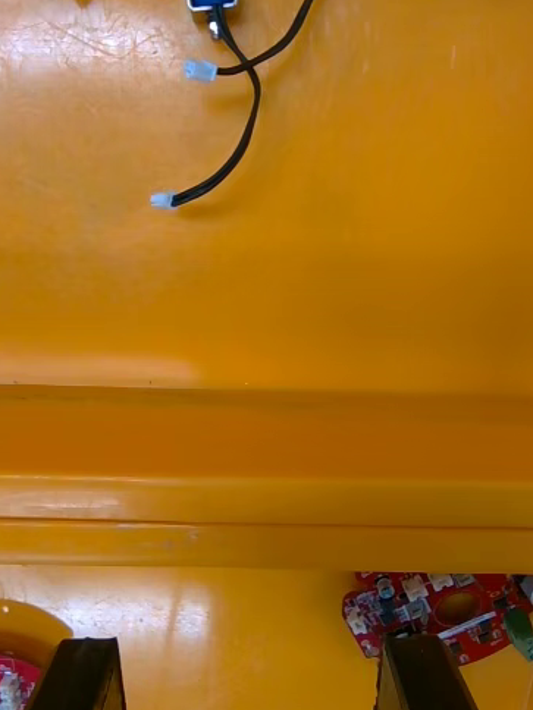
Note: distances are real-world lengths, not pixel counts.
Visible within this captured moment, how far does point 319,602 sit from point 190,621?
2.27 inches

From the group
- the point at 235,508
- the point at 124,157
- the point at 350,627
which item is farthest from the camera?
the point at 350,627

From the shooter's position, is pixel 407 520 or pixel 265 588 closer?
pixel 407 520

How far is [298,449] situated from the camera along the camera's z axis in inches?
7.18

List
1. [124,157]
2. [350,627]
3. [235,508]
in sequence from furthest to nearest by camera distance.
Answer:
[350,627]
[124,157]
[235,508]

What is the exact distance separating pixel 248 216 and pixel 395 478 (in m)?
0.104

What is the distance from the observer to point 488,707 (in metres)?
0.268

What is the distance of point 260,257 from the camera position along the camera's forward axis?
0.695 feet

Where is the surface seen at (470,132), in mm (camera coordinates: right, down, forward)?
(70, -76, 203)

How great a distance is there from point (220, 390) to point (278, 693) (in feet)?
0.492

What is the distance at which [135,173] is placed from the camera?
0.666 feet

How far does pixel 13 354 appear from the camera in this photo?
0.716 ft

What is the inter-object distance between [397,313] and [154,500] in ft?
0.372

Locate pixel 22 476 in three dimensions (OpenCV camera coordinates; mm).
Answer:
(-70, 35, 162)

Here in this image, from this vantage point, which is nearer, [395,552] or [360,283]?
[395,552]

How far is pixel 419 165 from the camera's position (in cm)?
20.5

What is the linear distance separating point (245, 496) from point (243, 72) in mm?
138

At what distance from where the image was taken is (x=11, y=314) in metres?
0.214

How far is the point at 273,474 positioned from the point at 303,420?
0.042 m

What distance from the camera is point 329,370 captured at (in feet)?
0.732

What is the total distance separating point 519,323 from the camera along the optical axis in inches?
8.70

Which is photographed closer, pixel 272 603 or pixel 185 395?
pixel 185 395

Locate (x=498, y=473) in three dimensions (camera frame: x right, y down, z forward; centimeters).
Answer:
(6.9, 3.5, 17.2)
